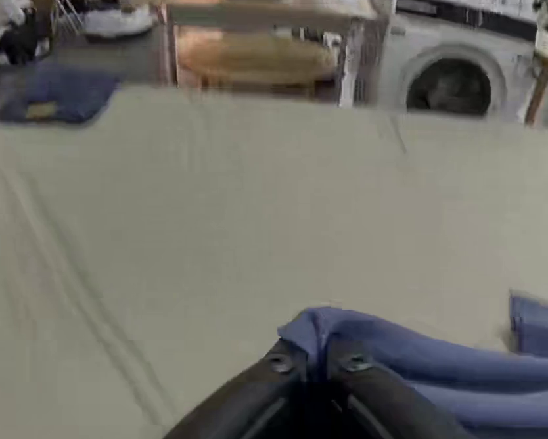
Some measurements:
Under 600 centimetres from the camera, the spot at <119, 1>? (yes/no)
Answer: Yes
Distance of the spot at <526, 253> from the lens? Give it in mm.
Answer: 513 millimetres
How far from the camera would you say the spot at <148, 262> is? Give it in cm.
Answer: 47.7 centimetres
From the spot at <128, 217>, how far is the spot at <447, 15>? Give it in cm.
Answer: 116.6 centimetres
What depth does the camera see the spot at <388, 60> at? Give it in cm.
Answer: 118.5 centimetres
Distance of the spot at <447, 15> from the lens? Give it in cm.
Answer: 104.1 centimetres
